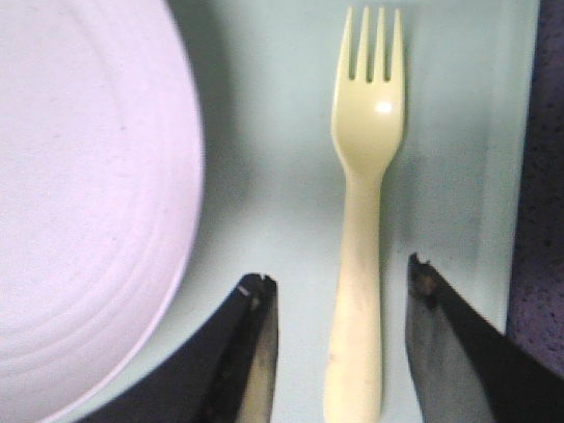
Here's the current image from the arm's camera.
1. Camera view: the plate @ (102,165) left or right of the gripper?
Left.
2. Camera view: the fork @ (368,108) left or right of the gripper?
Right.
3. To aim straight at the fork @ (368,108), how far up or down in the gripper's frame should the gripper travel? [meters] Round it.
0.03 m up.
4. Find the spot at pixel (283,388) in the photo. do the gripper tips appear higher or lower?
Higher.
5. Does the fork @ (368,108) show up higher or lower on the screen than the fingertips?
Higher.
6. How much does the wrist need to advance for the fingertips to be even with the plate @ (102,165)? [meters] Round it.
Around 0.09 m.
